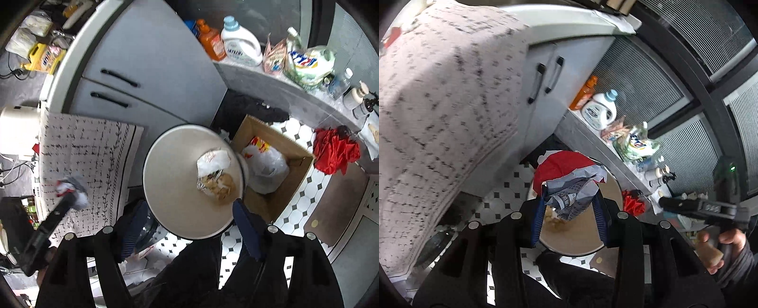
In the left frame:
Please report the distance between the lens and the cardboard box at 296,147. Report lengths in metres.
about 0.416 m
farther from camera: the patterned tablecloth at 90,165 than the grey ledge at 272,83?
no
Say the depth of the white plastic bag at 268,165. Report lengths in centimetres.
about 74.5 cm
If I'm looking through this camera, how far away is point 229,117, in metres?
about 0.870 m
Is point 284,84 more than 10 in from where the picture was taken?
yes
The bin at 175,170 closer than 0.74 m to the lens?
yes
